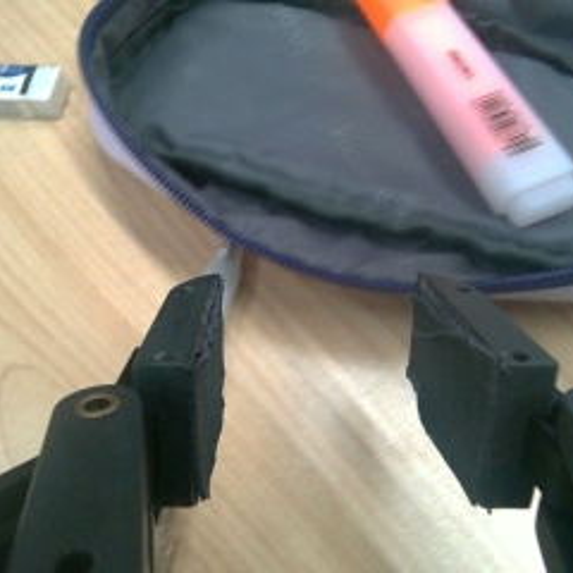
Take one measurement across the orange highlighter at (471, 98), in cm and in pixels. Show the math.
Real size ≈ 2.4 cm
Endpoints: (438, 120), (504, 77)
Size in the image = √((504 - 438)² + (120 - 77)²) = 79 px
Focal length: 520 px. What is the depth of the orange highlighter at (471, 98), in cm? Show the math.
Distance = focal length · real size / size in the image = 520 · 2.4 / 79 = 15.8 cm
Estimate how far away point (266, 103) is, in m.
0.185
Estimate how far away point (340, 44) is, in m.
0.198
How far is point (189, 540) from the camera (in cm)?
13.1
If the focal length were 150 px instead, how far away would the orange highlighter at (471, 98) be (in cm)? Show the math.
Distance = focal length · real size / size in the image = 150 · 2.4 / 79 = 4.6 cm
